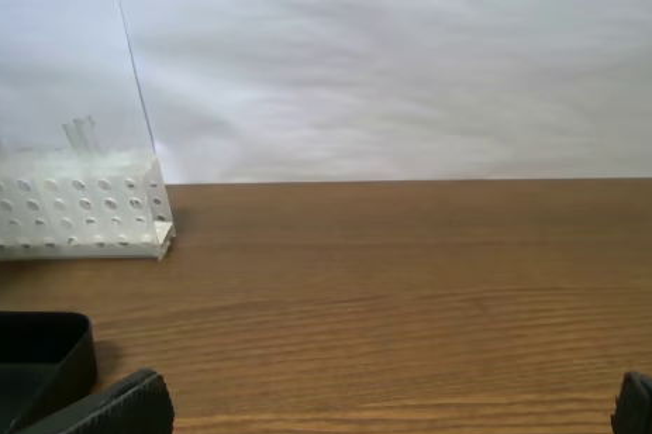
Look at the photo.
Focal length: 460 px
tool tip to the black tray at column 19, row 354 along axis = 175 mm.
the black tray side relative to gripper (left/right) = Left.
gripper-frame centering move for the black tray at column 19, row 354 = Left by 267 mm, down by 140 mm.
